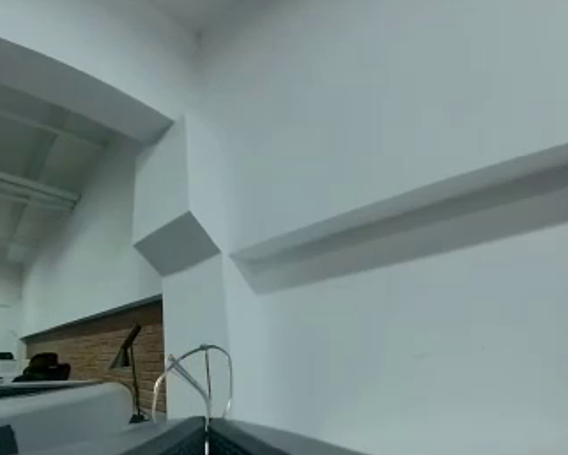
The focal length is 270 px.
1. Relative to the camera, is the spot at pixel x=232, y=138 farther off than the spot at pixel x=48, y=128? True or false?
false
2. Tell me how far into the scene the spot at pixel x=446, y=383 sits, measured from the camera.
about 0.66 meters
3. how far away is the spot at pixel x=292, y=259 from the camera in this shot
about 1.05 meters
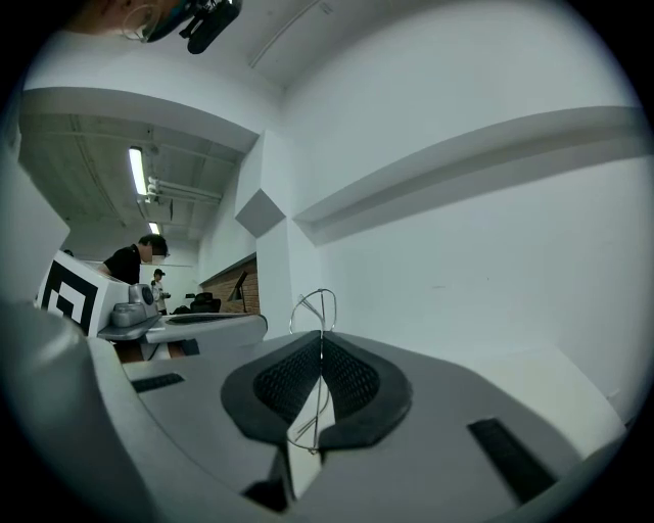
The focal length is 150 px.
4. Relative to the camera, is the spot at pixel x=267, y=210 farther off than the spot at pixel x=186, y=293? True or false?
false
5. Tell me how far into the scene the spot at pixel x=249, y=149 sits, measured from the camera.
about 0.94 meters
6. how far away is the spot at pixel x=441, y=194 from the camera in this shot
about 0.47 meters
